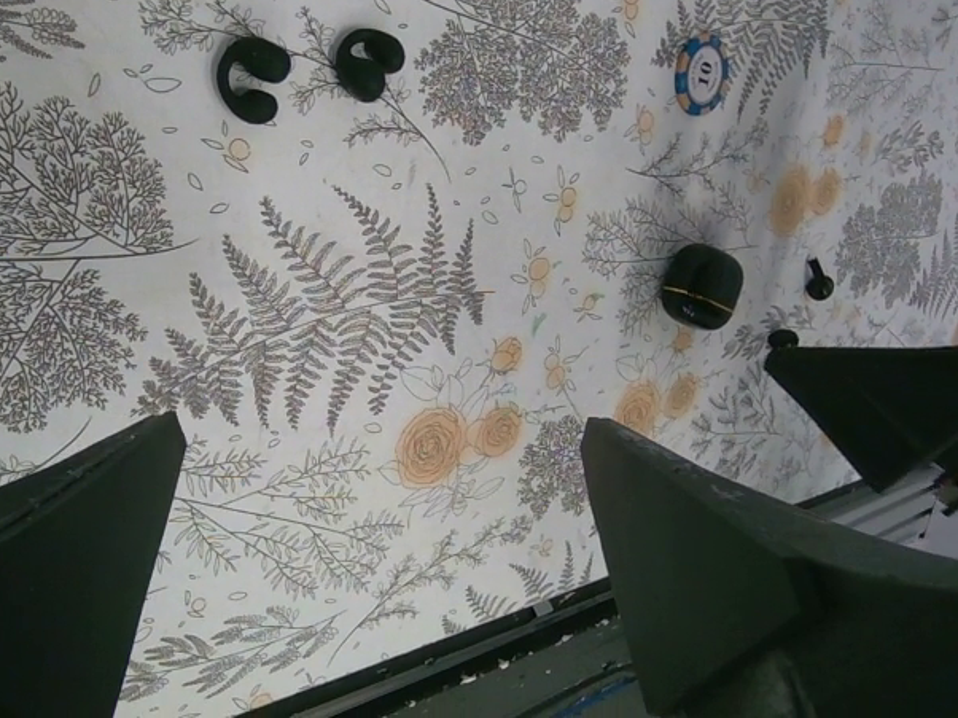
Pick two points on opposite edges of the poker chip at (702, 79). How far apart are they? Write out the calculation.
Actual span ≈ 4.0 cm
Opposite edges: (702, 32), (702, 113)
Span in pixels = 113 − 32 = 81 px
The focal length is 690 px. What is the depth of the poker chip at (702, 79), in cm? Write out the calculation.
Depth = focal length × actual span ÷ span in pixels = 690 × 4.0 ÷ 81 = 34.1 cm
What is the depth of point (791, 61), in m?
0.390
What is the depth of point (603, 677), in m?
0.455
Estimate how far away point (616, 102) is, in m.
0.325
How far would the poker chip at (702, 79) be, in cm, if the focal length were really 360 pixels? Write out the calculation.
Depth = focal length × actual span ÷ span in pixels = 360 × 4.0 ÷ 81 = 17.8 cm
